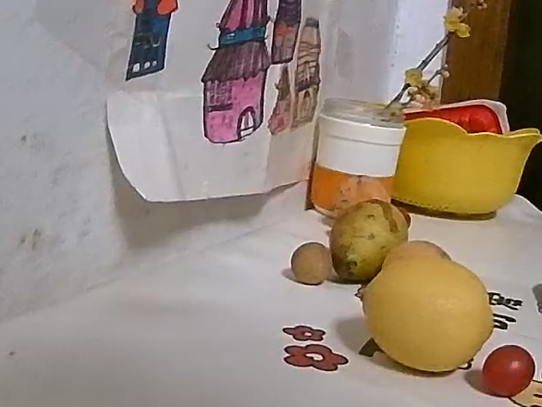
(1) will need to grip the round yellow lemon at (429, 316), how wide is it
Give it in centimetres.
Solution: 5.9
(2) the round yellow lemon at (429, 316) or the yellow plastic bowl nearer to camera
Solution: round yellow lemon
